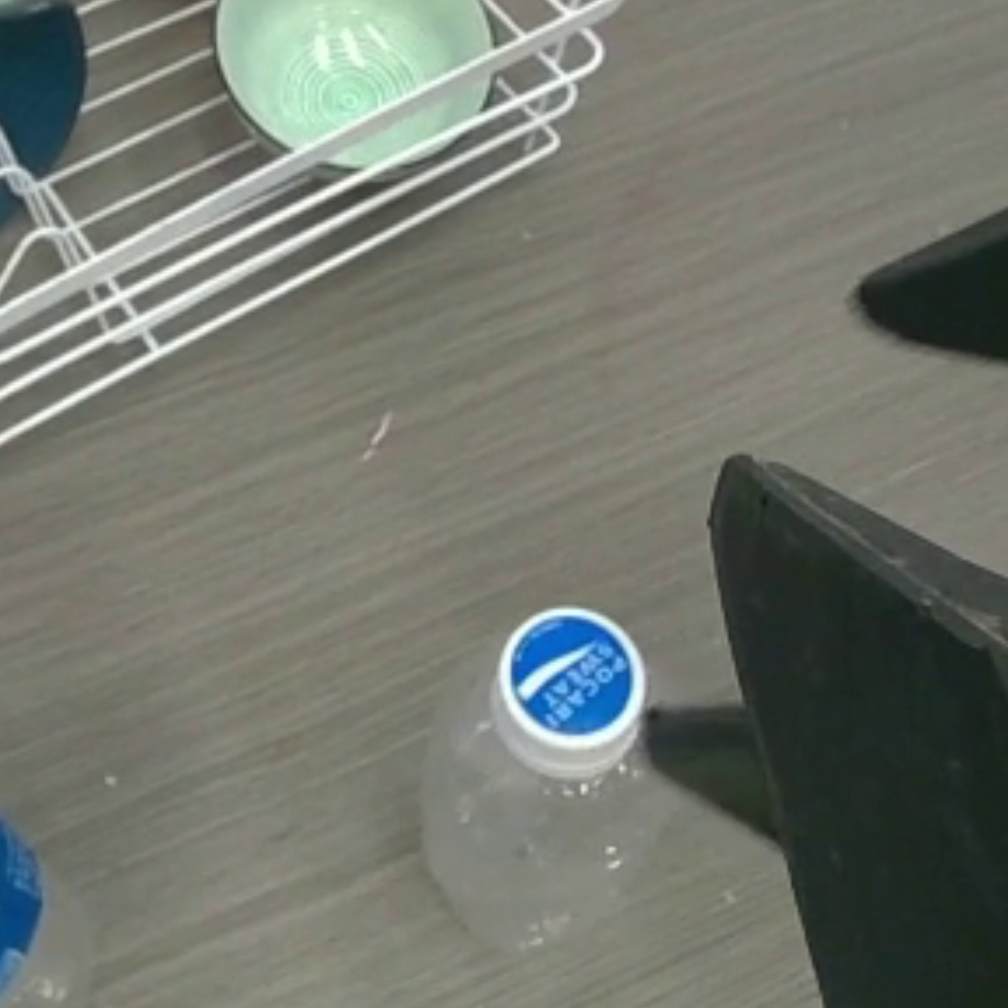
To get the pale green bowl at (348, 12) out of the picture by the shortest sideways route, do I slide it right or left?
left

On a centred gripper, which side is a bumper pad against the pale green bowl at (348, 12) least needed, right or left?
right

